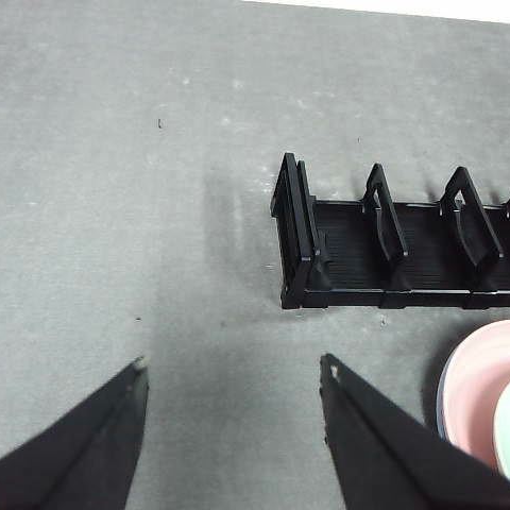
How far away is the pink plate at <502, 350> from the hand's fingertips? around 36.4 cm
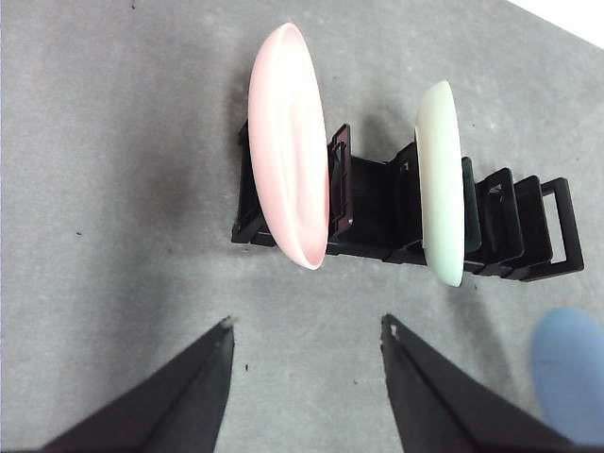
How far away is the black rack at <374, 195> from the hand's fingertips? around 36.7 cm
